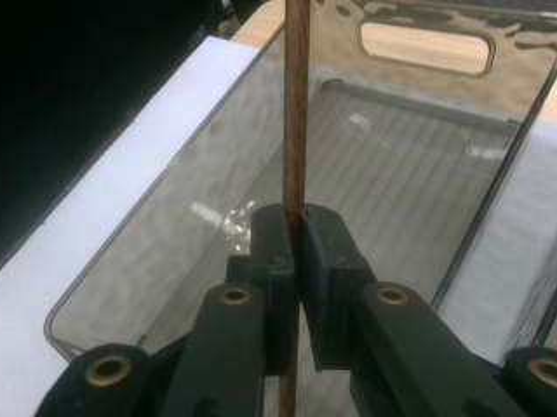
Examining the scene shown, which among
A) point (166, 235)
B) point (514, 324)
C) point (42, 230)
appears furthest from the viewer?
point (42, 230)

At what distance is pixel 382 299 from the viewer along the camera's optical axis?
0.226ft

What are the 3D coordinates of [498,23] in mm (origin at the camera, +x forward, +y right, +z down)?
(206, 116, -98)

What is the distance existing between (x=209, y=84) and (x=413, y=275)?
0.824ft

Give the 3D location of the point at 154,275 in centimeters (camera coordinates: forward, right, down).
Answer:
(23.6, -7.9, 4.2)

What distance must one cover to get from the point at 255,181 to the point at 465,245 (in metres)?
0.145

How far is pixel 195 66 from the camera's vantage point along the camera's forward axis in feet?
1.223

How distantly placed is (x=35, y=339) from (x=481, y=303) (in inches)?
11.75

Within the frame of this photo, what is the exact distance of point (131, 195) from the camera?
315 millimetres

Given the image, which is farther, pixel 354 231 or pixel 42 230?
pixel 42 230

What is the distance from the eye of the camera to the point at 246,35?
393mm

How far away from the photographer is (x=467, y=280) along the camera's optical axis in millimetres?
212

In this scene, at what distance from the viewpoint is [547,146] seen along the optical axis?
236mm

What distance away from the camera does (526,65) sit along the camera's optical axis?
0.216 metres

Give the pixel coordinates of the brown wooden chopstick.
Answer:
(293, 112)

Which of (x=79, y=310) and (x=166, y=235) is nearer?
(x=79, y=310)

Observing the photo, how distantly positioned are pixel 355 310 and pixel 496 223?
188 millimetres

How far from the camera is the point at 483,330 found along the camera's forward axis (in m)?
0.198
